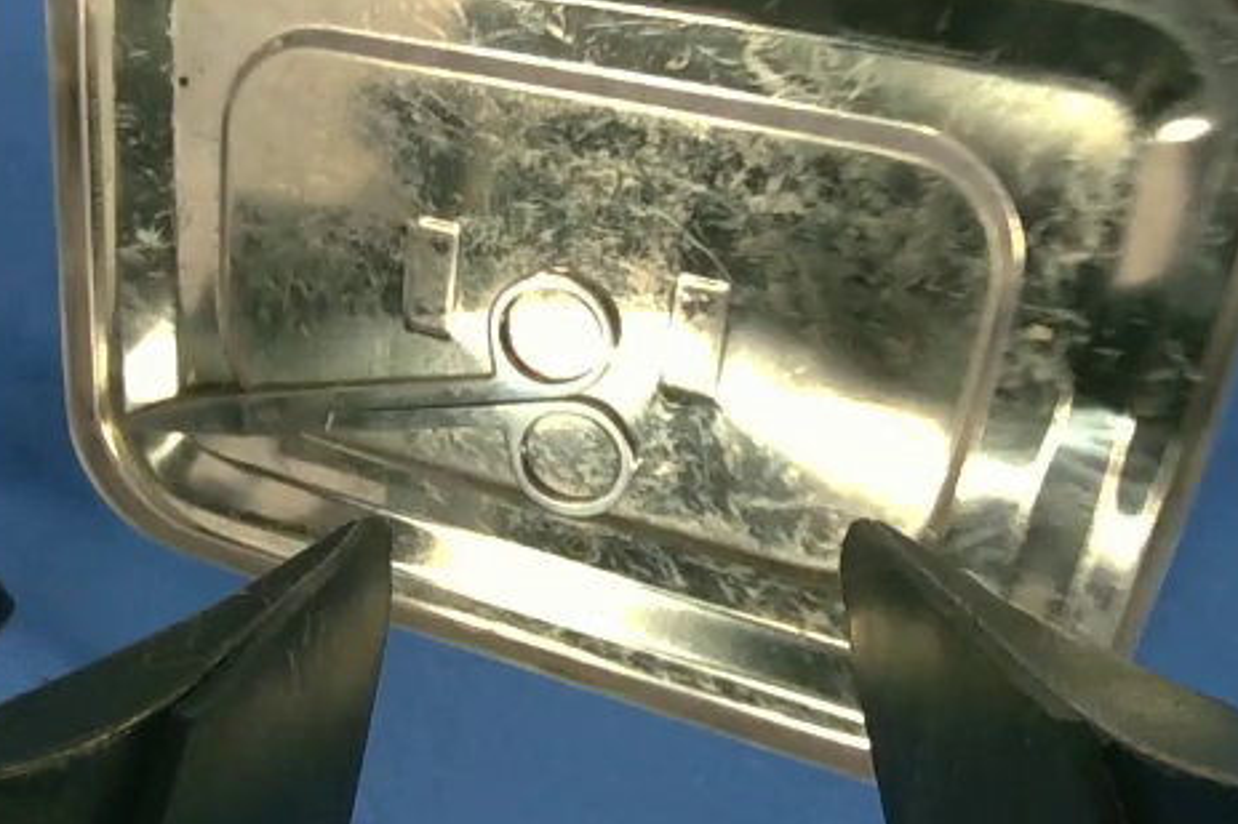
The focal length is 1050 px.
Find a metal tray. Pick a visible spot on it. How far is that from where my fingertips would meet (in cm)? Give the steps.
Where the fingertips would meet: pixel (614, 540), depth ~ 14.9 cm
Metal tray: pixel (612, 230), depth ~ 21.3 cm
Ahead = object depth - fingertip depth = 21.3 - 14.9 = 6.4 cm
Right of the fingertips ~ -0.1 cm
Down from the fingertips ~ -5.5 cm
Straight-line distance = sqrt(ahead**2 + right**2 + down**2) = sqrt(6.4**2 + (-0.1)**2 + (-5.5)**2) = 8.4 cm
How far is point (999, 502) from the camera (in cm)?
20.4
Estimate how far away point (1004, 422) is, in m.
0.199
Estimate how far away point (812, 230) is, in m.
0.200
